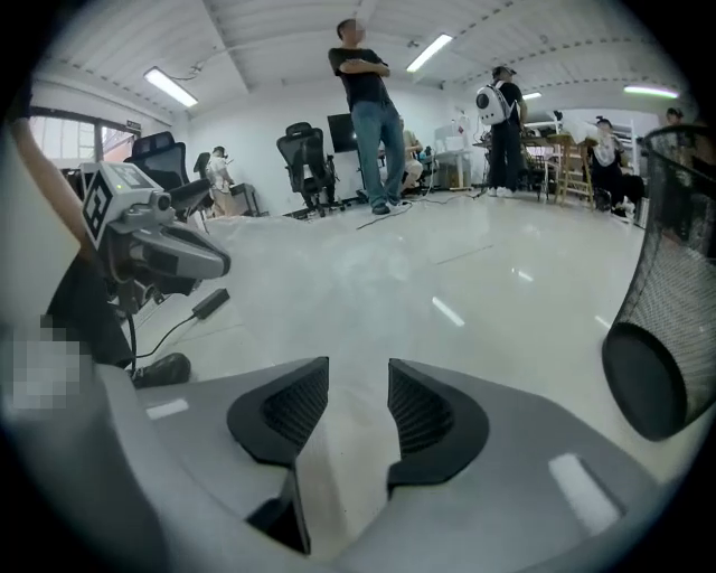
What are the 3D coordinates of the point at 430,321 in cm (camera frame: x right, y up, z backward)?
(11.4, -6.5, -24.3)

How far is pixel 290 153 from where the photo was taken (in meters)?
1.604

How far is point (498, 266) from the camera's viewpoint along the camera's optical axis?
32.2cm

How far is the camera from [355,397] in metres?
0.171

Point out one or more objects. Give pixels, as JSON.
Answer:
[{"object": "wastebasket", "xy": [667, 326]}]

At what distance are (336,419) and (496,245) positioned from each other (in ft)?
1.899

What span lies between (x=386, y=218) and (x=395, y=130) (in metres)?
0.869

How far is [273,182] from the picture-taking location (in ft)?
9.122

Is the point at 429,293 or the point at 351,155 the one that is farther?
the point at 351,155

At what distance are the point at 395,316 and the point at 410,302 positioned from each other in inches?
1.65

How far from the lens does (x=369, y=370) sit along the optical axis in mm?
199

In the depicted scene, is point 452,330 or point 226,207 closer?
point 452,330

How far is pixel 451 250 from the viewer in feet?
1.480

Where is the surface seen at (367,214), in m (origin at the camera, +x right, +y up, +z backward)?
(0.097, 0.578, -1.428)

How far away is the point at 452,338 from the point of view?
0.205 m

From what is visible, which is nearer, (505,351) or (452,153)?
(505,351)

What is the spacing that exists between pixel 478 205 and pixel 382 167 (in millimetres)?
2162

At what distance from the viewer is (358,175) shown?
3035mm
